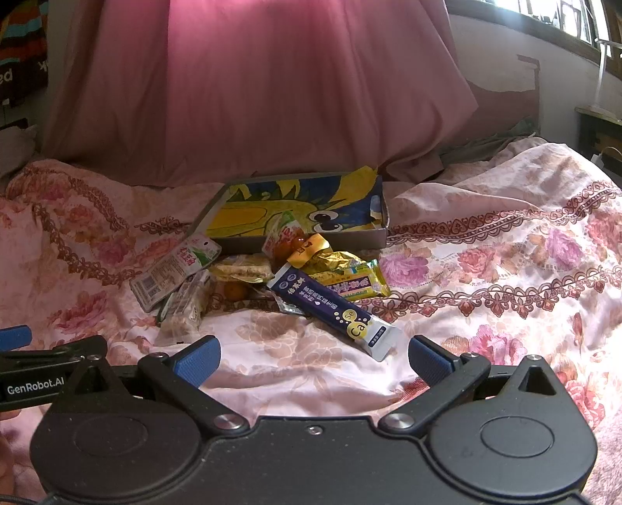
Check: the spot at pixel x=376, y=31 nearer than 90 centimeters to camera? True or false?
true
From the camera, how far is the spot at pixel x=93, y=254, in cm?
50.8 centimeters
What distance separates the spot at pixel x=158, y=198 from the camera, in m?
0.688 meters
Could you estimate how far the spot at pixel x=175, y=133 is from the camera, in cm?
77.7 centimeters
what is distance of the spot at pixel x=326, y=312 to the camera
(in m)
0.338 meters
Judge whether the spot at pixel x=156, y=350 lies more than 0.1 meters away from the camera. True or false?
true
